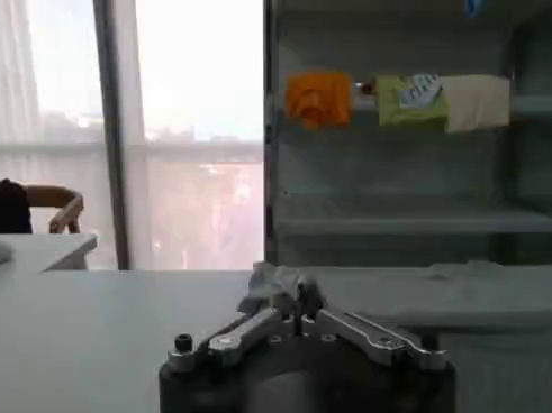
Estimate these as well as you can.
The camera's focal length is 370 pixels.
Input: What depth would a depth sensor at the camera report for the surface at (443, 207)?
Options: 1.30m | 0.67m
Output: 1.30m
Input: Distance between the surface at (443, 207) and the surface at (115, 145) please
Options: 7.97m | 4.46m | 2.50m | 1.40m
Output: 1.40m
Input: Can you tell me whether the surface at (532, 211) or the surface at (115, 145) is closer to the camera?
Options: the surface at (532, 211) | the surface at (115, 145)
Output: the surface at (532, 211)
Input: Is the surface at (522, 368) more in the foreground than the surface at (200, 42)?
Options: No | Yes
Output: Yes
